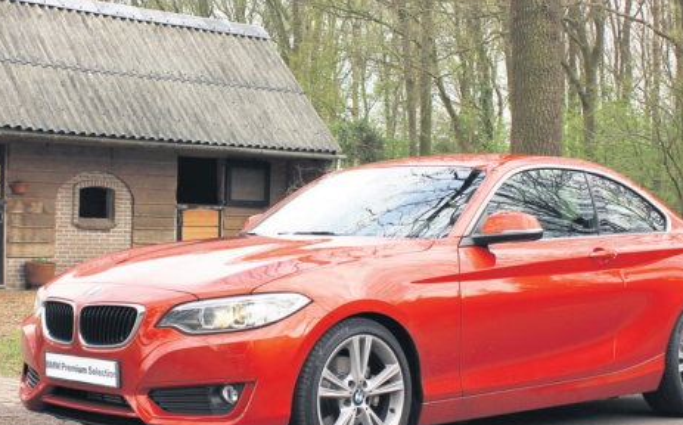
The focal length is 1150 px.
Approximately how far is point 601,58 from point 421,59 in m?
9.20

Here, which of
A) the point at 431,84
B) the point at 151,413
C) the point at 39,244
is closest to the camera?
the point at 151,413

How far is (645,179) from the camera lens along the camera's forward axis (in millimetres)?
23378

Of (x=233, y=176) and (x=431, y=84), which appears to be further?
(x=431, y=84)

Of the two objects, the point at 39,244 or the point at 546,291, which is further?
the point at 39,244

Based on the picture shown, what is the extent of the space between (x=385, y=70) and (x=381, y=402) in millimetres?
27439

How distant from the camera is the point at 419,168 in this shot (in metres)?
7.07

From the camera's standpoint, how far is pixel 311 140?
2320 centimetres

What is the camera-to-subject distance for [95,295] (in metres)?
5.66

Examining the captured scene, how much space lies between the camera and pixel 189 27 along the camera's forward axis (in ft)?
80.3

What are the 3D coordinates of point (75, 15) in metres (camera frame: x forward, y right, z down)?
(22.59, -5.28, -3.92)

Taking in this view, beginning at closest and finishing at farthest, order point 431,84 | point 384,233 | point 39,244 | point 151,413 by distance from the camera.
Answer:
point 151,413, point 384,233, point 39,244, point 431,84

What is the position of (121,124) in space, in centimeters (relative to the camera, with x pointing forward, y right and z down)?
(2050, -396, -158)

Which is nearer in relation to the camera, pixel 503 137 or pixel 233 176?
pixel 233 176

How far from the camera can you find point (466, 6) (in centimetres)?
2353

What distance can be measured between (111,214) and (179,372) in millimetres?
16689

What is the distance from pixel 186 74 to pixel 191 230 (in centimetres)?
316

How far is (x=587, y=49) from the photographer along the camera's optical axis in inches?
1267

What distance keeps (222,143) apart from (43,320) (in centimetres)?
1566

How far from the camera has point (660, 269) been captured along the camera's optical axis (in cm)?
737

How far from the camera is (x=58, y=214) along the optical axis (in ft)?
67.8

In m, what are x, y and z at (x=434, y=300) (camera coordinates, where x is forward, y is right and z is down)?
(6.02, 0.48, 0.46)

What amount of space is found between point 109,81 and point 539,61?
1135 centimetres
